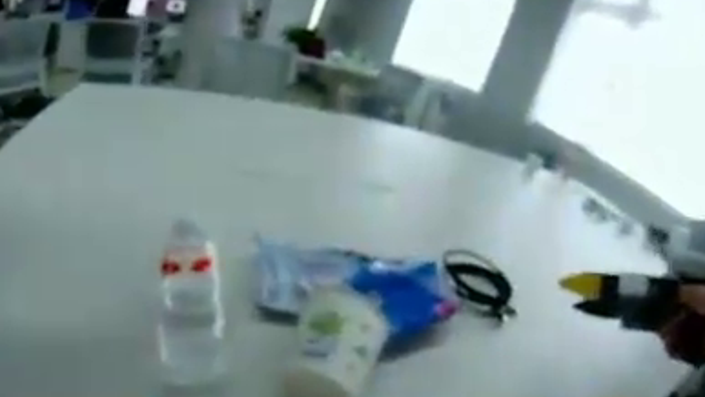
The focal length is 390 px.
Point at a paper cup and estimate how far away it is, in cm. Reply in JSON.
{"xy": [343, 328], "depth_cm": 27.0}
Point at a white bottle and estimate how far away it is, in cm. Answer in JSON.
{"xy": [194, 308], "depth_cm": 26.2}
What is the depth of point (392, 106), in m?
3.120
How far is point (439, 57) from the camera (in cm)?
363.7
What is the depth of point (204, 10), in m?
2.058
